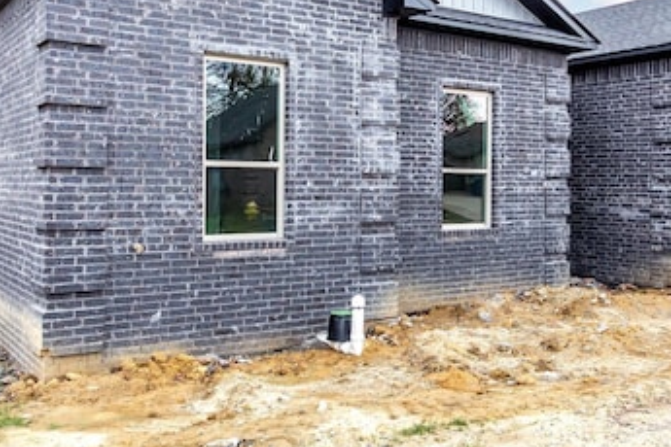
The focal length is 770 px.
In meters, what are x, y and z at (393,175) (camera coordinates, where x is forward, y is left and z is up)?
(9.08, -0.70, 0.57)

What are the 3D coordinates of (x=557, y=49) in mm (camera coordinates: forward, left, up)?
(11321, -3394, 2669)

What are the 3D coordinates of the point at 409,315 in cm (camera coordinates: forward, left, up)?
(1002, -97, -119)

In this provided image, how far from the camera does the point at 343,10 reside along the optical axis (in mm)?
8541

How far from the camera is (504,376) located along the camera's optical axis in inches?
285

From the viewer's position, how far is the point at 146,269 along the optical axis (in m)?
7.63

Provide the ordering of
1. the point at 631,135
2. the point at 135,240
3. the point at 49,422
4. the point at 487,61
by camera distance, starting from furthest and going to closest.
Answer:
1. the point at 631,135
2. the point at 487,61
3. the point at 135,240
4. the point at 49,422

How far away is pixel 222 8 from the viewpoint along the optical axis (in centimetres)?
783

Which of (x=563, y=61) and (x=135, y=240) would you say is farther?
(x=563, y=61)

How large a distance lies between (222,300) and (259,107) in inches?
80.0

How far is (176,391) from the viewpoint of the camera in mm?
6955

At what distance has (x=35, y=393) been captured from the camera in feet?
22.8

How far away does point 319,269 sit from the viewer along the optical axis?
28.2ft

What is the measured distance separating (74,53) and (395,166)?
3704 mm

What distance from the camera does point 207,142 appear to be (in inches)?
312

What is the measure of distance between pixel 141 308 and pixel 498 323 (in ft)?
14.4

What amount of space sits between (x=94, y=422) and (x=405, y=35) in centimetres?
612

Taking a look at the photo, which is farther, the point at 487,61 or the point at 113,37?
the point at 487,61

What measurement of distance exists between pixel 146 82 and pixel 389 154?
2.90 m

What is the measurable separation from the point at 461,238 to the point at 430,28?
2.91m

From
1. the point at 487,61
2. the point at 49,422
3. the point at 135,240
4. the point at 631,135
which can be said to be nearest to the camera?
the point at 49,422

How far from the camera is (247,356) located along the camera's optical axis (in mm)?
8203

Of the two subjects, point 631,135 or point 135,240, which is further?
point 631,135
